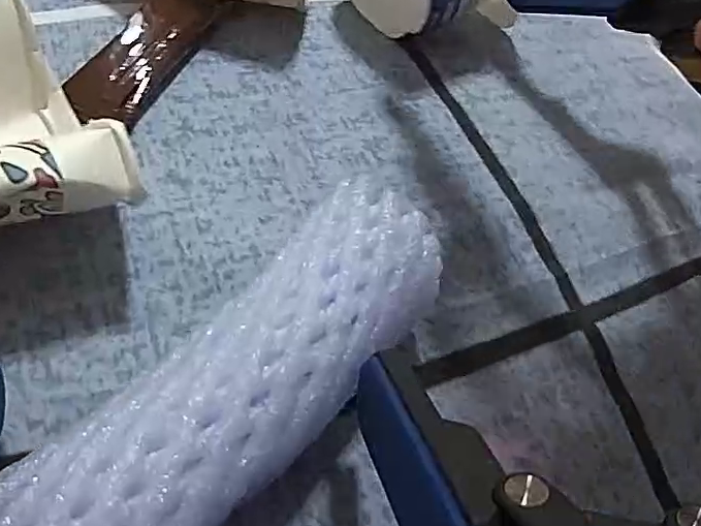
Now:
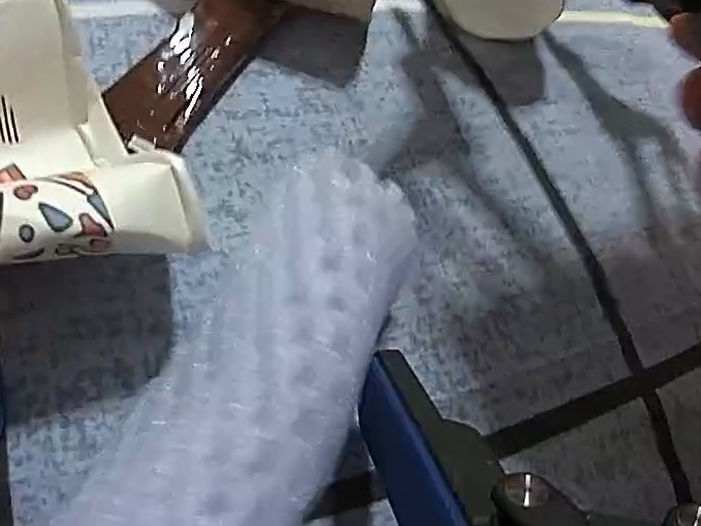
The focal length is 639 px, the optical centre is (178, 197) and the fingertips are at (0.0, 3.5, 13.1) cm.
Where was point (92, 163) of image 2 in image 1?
[48, 134]
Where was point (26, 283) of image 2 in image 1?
out of view
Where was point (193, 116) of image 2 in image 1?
[143, 99]
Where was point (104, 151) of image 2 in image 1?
[61, 128]
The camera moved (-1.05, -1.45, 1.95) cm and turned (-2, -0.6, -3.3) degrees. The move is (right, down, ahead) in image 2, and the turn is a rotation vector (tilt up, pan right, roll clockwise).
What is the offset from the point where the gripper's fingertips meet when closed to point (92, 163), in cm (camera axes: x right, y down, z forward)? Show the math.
Same point in image 1: (48, 134)
Lens distortion: small
Without the rotation = (48, 134) rotated by (2, 0.6, 3.3) degrees = (59, 104)
Parallax in y = 104 - 163 = -59 px
Pixels from centre = 104 - 197 = -93 px
Depth = (focal length × move down - pixels from centre × move ahead) / parallax = (639 × (-1.45) - (-93) × 1.95) / (-59) = (-926.55 - (-181.35)) / (-59) = -745.2 / (-59) = 12.6 cm
Right of the camera = (x - centre x) × depth / focal length = (92 - 178) × 12.6 / 639 = -1.7 cm
Down from the camera = (y - centre y) × depth / focal length = (163 - 197) × 12.6 / 639 = -0.7 cm
From the fingertips = (right, down, depth) - fingertips = (-1.7, -0.7, 12.6) - (0.0, 3.5, 13.1) = (-1.7, -4.2, -0.5) cm
Between the fingers? no
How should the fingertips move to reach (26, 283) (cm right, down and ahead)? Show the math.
Same point in image 1: out of view, so can't triangulate
Depth ≈ 13.5 cm
Right of the camera = (x - centre x) × depth / focal length = (26 - 178) × 13.5 / 639 = -3.2 cm
Down from the camera = (y - centre y) × depth / focal length = (283 - 197) × 13.5 / 639 = 1.8 cm
From the fingertips = (right, down, depth) - fingertips = (-3.2, 1.8, 13.5) - (0.0, 3.5, 13.1) = (-3.2, -1.7, 0.4) cm
Between the fingers? maybe
